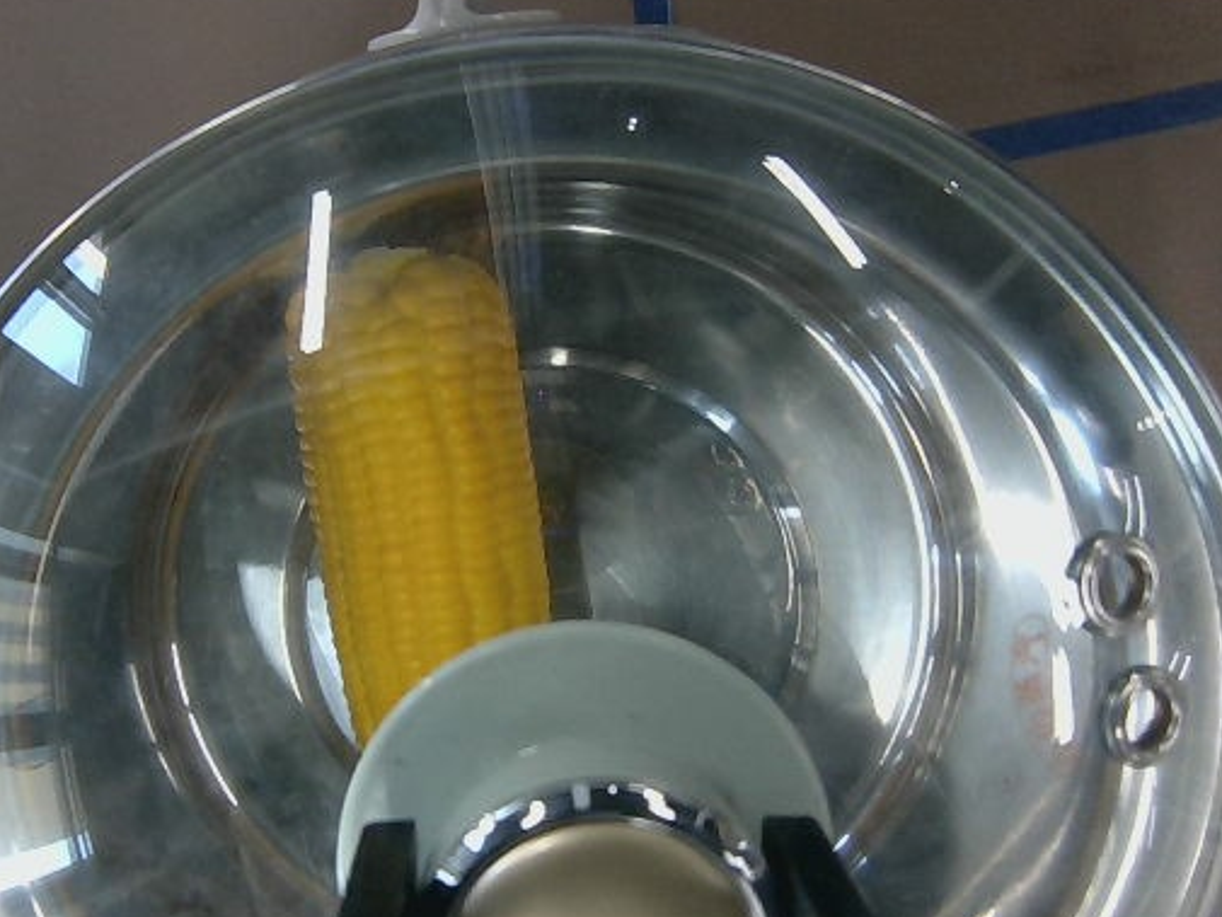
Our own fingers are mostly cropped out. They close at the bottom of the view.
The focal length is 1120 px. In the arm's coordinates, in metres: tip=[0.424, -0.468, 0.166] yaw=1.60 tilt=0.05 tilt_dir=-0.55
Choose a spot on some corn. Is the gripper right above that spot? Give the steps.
Corn: at (410, 400)
Spot straight below the gripper: (589, 879)
Offset right in the picture ≈ -0.032 m
Offset up in the picture ≈ 0.063 m
Picture right, in the arm's axes = (cos(yaw), sin(yaw)) = (cos(1.60), sin(1.60)) = (-0.029, 1.000)
Picture up, in the arm's axes = (-sin(yaw), cos(yaw)) = (-1.000, -0.029)
Move = offset right × picture right + offset up × picture up = -0.032 × (-0.029, 1.000) + 0.063 × (-1.000, -0.029) = (-0.062, -0.034) m
New position = tip + move = (0.424, -0.468) + (-0.062, -0.034) = (0.362, -0.502) m
Length of the move = √((-0.062)² + (-0.034)²) = 0.071 m
Lined up (within 0.02 m)? 0.071 ≥ 0.02, so no
